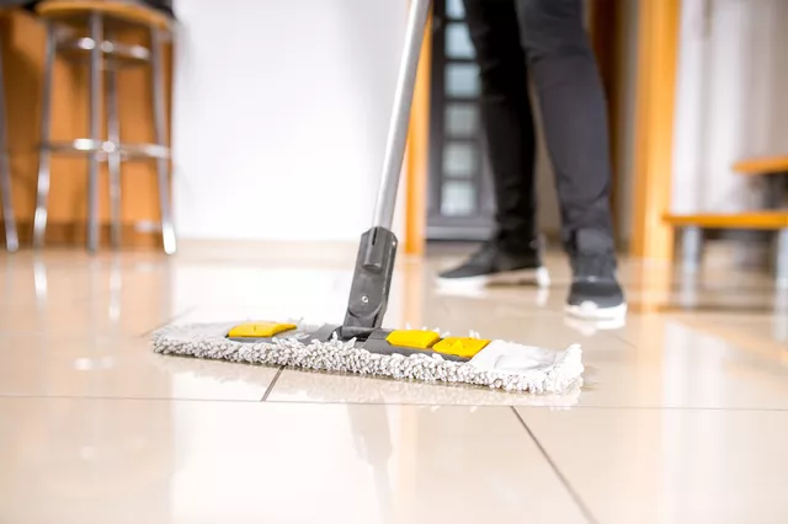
I need the width of the black sneaker at pixel 499,267.
[1] 0.6 feet
[2] 0.1 feet
[3] 0.2 feet
[4] 0.3 feet
4
Could you tell me the width of the metal stool leg at pixel 95,128?
[1] 0.1 feet
[2] 0.2 feet
1
Could you tell me how long the metal stool leg at pixel 95,128 is in the real world?
[1] 8.5 feet
[2] 3.5 feet
[3] 5.5 feet
[4] 2.3 feet
4
Report the point-to-point distance between the shoe sole at pixel 500,279 and the black sneaker at pixel 499,267.
[1] 0.8 feet
[2] 0.5 feet
[3] 1.3 feet
2
Of the metal stool leg at pixel 95,128 and the black sneaker at pixel 499,267, which lies nearer to the camera?
[1] the metal stool leg
[2] the black sneaker
2
